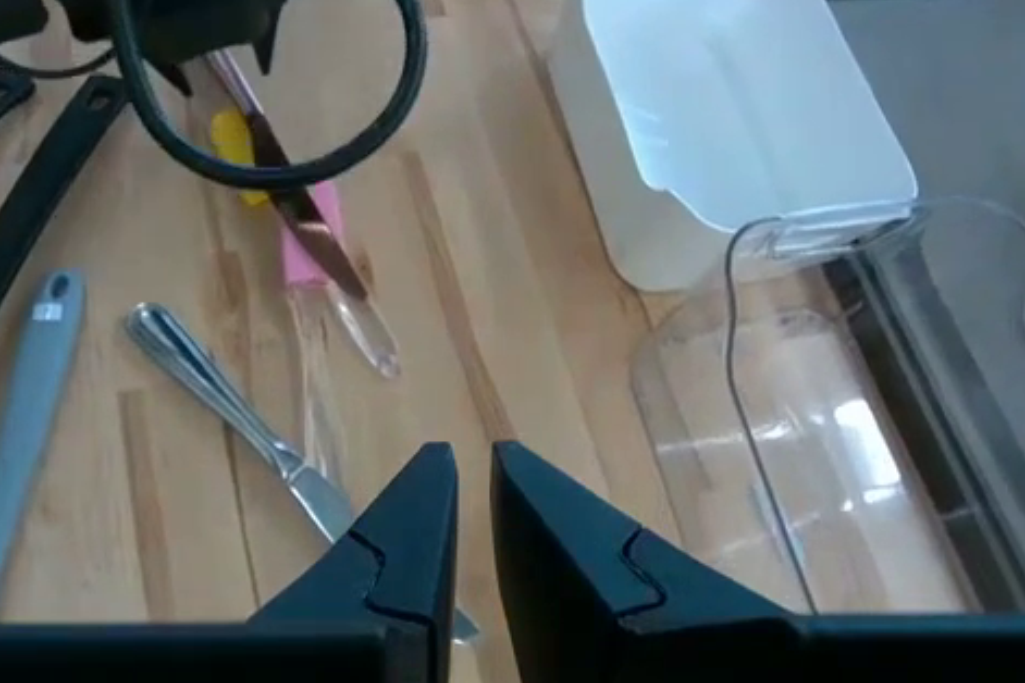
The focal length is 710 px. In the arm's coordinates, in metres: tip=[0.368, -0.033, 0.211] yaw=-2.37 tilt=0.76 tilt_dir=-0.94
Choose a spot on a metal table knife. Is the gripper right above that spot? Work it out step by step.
Metal table knife: at (155, 329)
Spot straight below the gripper: (371, 591)
Gap right in the picture ≈ -0.105 m
Gap up in the picture ≈ 0.115 m
Picture right, in the arm's axes = (cos(yaw), sin(yaw)) = (cos(-2.37), sin(-2.37)) = (-0.717, -0.697)
Picture up, in the arm's axes = (-sin(yaw), cos(yaw)) = (0.697, -0.717)
Move = gap right × picture right + gap up × picture up = -0.105 × (-0.717, -0.697) + 0.115 × (0.697, -0.717) = (0.155, -0.009) m
Goal = tip + move = (0.368, -0.033) + (0.155, -0.009) = (0.523, -0.042) m
Distance to move = √(0.155² + (-0.009)²) = 0.155 m
Lined up (within 0.02 m)? 0.155 ≥ 0.02, so no
